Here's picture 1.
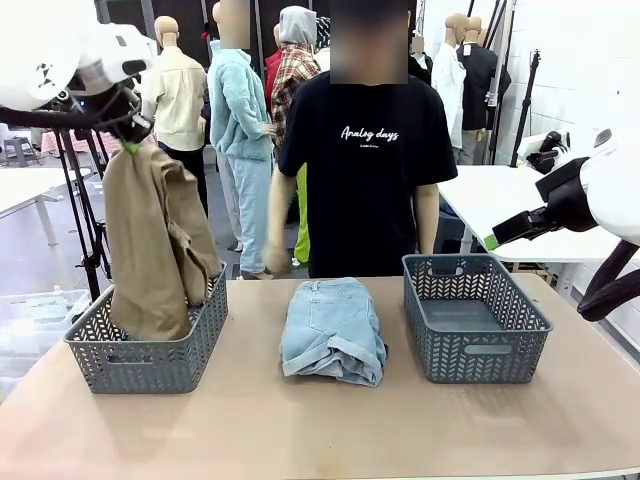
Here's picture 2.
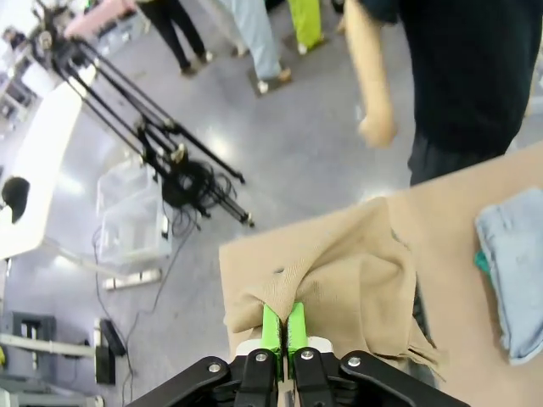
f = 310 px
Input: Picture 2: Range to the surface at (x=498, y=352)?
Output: 0.40 m.
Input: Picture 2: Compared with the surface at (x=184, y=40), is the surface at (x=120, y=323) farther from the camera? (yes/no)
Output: No.
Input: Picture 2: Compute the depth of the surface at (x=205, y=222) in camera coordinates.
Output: 1.78 m.
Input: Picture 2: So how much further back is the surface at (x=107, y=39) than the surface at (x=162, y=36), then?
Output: 1.39 m.
